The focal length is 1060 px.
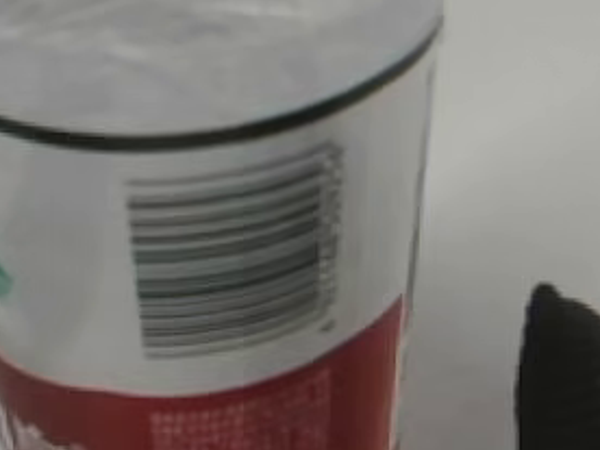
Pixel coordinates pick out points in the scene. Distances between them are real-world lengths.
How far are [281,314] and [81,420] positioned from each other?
0.028m

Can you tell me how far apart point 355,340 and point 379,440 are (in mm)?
27

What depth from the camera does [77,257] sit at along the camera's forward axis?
0.107 metres

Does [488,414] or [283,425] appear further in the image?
[488,414]

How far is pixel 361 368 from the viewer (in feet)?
0.429

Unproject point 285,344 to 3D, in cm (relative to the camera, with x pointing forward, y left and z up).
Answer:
(11.9, 0.2, -1.3)

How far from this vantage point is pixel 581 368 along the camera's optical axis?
4.07 inches

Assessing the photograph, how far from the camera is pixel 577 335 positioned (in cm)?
10.9

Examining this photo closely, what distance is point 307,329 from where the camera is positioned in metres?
0.119

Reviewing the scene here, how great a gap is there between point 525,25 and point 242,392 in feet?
0.847

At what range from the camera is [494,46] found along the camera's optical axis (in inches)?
13.43

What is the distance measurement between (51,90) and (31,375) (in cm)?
4.1

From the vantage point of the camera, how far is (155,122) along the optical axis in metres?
0.096

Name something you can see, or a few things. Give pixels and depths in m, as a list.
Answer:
- bottle (181, 214): 0.102 m

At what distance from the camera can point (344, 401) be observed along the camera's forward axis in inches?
5.18

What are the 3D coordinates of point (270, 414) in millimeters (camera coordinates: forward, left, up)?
(125, 3, -22)

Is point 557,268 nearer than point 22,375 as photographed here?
No

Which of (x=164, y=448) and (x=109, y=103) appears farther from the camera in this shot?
(x=164, y=448)
